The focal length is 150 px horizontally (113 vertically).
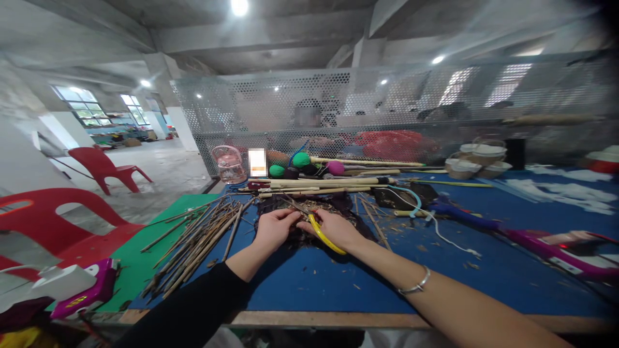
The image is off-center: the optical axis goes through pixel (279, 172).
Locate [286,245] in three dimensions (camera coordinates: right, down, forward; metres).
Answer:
(0.016, 0.212, 0.333)

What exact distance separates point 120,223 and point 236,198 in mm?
1026

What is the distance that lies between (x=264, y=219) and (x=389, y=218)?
1.098 feet

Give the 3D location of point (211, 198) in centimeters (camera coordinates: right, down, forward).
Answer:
(-24.9, 12.2, 56.5)

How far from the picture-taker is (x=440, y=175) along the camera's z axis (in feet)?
2.080

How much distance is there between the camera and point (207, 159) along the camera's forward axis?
0.709m

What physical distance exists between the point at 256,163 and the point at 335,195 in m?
0.381

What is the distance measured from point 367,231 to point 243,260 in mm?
288

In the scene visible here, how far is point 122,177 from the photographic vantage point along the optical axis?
2.219m

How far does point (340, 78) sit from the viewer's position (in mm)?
3411

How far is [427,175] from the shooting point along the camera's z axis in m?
0.638

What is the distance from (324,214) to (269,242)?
139 millimetres

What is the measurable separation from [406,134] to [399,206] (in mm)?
551

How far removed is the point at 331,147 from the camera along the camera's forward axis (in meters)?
0.970

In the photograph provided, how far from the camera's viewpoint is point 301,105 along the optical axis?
112.9cm

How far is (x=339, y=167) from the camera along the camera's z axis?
59.2cm

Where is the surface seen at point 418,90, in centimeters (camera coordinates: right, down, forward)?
(449.5, -355.7, 483.9)

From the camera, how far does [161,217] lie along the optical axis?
49.3cm
